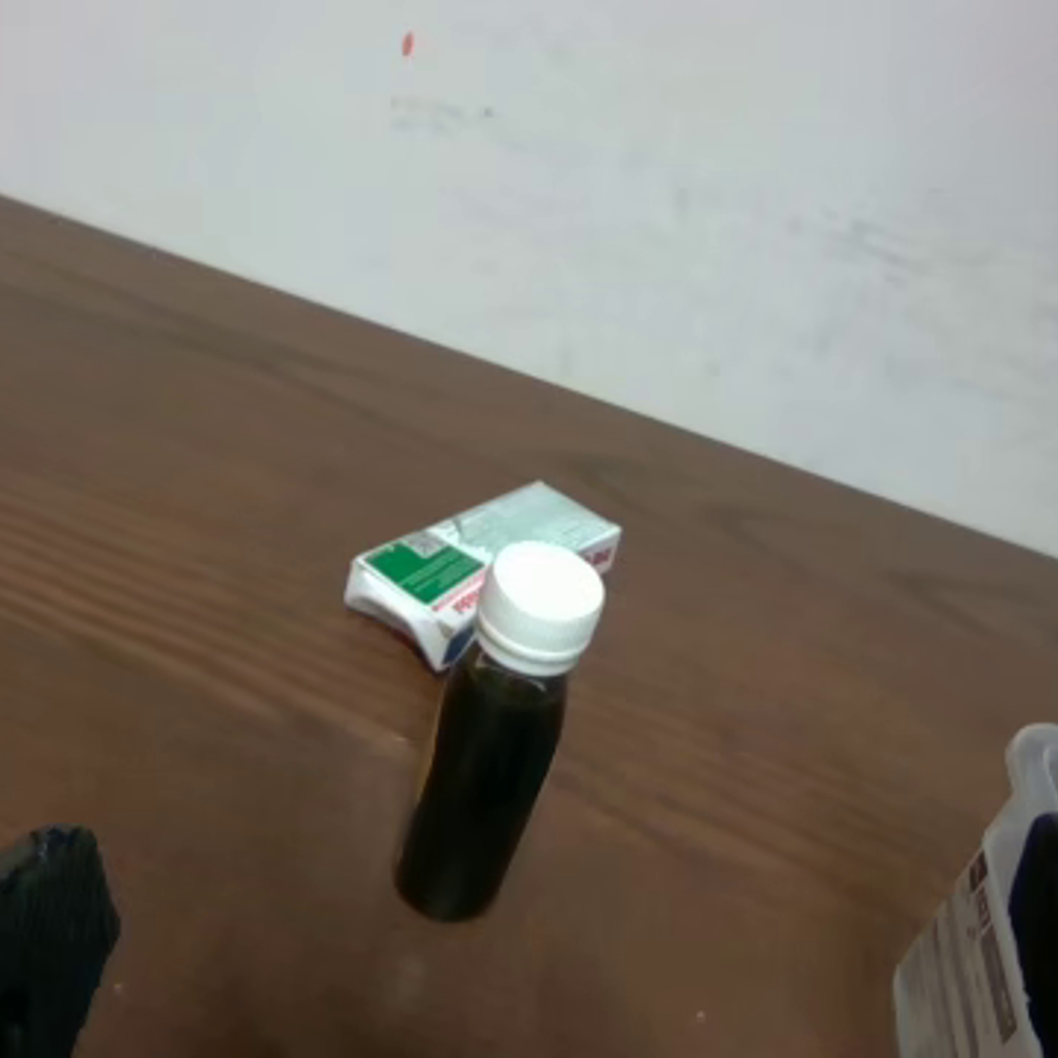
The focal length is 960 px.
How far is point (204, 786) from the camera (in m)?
0.29
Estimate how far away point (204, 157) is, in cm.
59.5
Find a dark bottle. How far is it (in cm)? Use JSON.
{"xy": [542, 598], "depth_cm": 23.1}
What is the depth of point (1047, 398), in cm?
56.7
